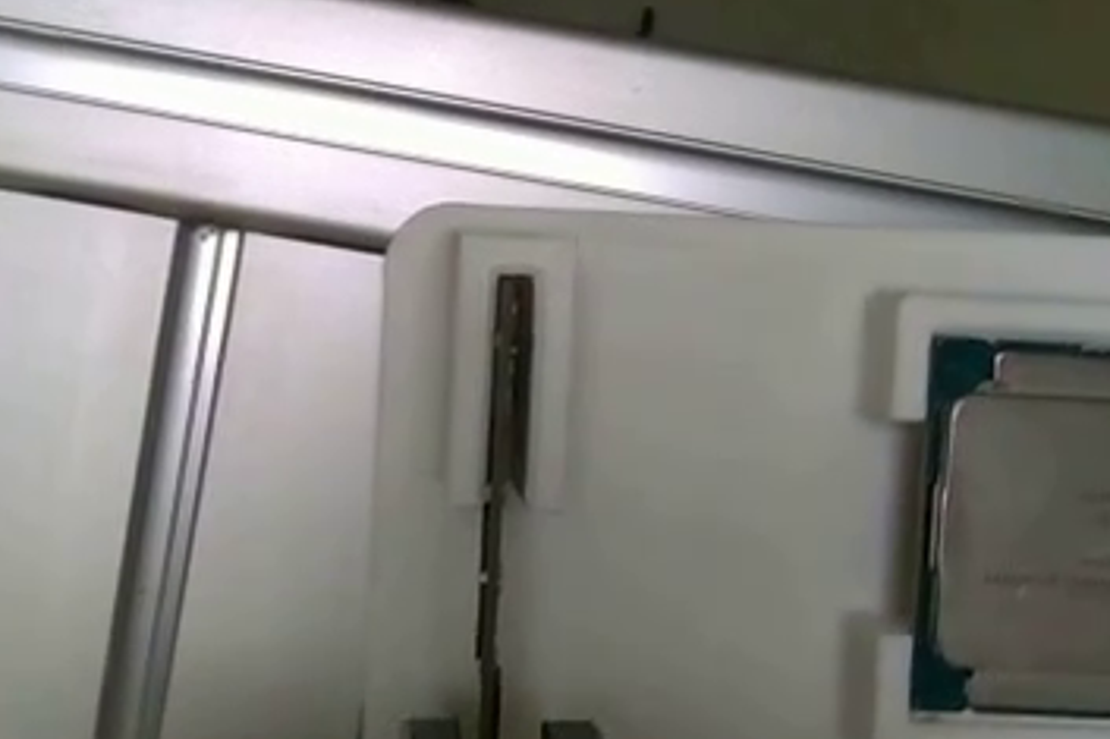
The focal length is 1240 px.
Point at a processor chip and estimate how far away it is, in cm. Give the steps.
Position in the image: (1083, 567)
Edges: (1073, 714), (1094, 350)
Apparent size = √((1094 - 1073)² + (714 - 350)²) = 365 px
Physical size ≈ 5.1 cm
Distance from the camera = focal length × physical size / apparent size = 1240 × 5.1 / 365 = 17.3 cm
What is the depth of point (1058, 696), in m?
0.170
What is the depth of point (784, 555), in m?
0.180
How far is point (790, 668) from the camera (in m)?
0.180
